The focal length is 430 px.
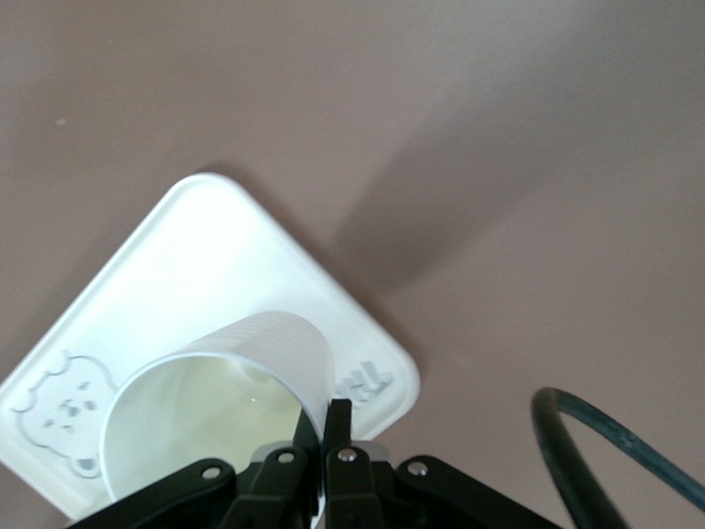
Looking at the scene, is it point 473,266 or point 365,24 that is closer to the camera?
point 365,24

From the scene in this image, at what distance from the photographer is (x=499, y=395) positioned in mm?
306

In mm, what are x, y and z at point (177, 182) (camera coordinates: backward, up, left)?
(-276, 54, 115)

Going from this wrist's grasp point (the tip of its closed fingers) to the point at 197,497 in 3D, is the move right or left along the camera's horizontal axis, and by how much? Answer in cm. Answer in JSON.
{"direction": "left", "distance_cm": 2.7}

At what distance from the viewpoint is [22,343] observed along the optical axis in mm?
331

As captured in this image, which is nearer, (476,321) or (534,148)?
(534,148)

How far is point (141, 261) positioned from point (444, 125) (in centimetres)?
22.6

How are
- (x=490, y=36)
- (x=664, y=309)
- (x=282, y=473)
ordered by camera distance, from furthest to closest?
(x=664, y=309) → (x=490, y=36) → (x=282, y=473)

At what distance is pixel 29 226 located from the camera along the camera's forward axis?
307mm

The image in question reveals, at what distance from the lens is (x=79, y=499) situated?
0.354 m

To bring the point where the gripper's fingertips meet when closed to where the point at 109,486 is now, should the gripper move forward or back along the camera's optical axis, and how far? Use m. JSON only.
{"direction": "back", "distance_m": 0.034}

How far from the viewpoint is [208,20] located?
26.4cm

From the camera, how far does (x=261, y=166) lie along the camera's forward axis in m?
0.283

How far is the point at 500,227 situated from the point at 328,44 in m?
0.158

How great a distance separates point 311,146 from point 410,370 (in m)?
0.167

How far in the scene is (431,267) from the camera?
288mm

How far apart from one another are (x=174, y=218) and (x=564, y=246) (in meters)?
0.261

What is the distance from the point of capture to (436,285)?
0.291m

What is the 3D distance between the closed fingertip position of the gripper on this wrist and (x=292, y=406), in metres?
0.050

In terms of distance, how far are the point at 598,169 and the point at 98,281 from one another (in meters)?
0.341

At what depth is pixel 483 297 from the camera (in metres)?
0.290

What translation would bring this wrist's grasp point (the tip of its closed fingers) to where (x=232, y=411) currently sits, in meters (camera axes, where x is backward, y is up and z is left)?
(-0.028, -0.006, 0.044)

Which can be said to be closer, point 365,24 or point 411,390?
point 365,24

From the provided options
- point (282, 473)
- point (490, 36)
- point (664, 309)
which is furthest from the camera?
point (664, 309)

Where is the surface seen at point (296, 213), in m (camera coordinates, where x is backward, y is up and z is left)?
(-0.288, 0.036, 0.039)

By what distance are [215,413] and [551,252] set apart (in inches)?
8.81

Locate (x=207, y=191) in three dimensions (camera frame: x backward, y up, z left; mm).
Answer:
(-282, 50, 98)
